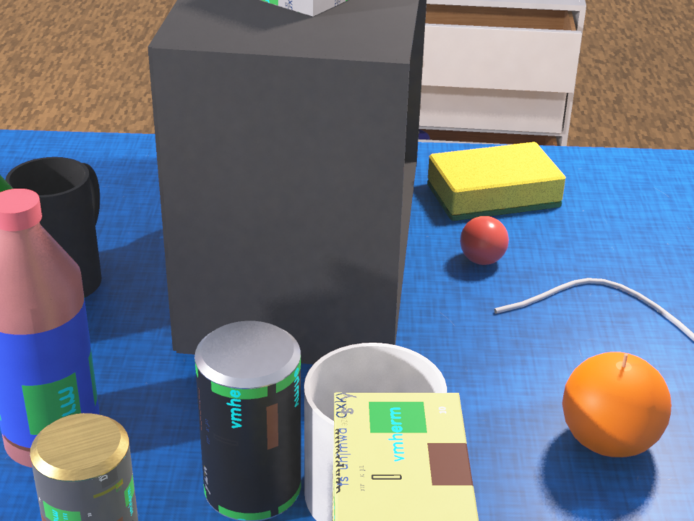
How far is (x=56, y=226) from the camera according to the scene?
917 millimetres

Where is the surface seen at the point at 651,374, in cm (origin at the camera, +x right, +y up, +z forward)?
(21.1, -7.9, 79.2)

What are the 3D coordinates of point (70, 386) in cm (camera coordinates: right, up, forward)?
(-18.5, -8.4, 76.9)

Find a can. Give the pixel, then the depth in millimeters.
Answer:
(249,419), 705 millimeters

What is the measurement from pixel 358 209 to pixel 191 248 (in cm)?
13.1

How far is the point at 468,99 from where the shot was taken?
2.349 metres

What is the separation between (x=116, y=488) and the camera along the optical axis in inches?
24.57

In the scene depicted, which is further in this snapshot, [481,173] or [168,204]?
[481,173]

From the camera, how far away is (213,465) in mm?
738

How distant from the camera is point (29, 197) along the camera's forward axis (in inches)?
28.34

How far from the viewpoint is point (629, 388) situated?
779 mm

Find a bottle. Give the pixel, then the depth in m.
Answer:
(39, 328), 0.732 m

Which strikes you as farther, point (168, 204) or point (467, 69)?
point (467, 69)

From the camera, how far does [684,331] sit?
3.077 ft

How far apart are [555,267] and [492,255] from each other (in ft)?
0.208

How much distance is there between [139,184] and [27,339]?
410mm

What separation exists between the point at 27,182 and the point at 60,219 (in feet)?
0.203

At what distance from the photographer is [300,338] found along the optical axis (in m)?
0.885
